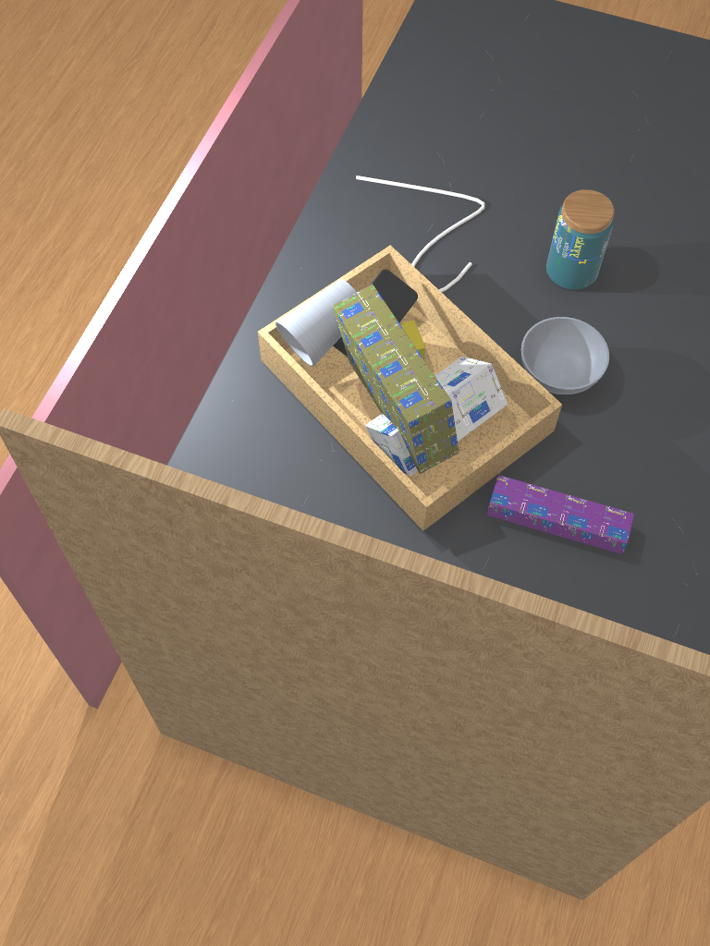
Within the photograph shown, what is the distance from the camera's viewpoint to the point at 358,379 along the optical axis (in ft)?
5.642

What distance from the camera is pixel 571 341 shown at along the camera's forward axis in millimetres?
1736

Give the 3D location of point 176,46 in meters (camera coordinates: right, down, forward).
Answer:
(-0.486, -1.158, 3.051)

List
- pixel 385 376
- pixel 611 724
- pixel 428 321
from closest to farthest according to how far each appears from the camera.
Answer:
pixel 611 724 → pixel 385 376 → pixel 428 321

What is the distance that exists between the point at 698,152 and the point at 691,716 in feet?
3.891

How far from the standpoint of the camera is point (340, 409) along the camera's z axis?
5.278 ft

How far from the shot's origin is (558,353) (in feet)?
5.714

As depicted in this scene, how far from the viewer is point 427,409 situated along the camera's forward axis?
4.763 feet

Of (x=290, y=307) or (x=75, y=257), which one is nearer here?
(x=290, y=307)

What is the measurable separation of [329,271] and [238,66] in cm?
144.4

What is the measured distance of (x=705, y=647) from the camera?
4.983ft

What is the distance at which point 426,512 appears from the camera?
5.084ft

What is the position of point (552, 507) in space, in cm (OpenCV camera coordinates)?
(27.7, 4.9, 157.7)

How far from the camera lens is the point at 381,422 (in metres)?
1.602

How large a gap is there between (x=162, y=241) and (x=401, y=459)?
52.3 cm

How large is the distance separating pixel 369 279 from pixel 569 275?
317mm

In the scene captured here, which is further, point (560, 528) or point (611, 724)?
point (560, 528)
